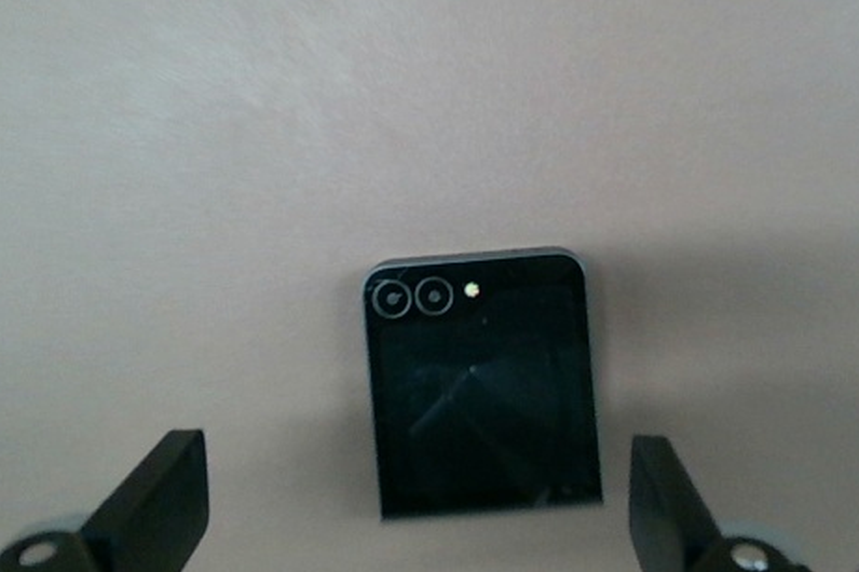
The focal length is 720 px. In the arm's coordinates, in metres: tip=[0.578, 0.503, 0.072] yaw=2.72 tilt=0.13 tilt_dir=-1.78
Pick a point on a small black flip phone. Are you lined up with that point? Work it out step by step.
Small black flip phone: at (481, 384)
Spot straight below the gripper: (442, 380)
Error right in the picture ≈ 0.012 m
Error up in the picture ≈ -0.001 m
Picture right, in the arm's axes = (cos(yaw), sin(yaw)) = (cos(2.72), sin(2.72)) = (-0.912, 0.409)
Picture up, in the arm's axes = (-sin(yaw), cos(yaw)) = (-0.409, -0.912)
Move = error right × picture right + error up × picture up = 0.012 × (-0.912, 0.409) + (-0.001) × (-0.409, -0.912) = (-0.011, 0.006) m
New position = tip + move = (0.578, 0.503) + (-0.011, 0.006) = (0.567, 0.509) m
Length of the move = √((-0.011)² + 0.006²) = 0.013 m
Lined up (within 0.02 m)? 0.013 < 0.02, so yes
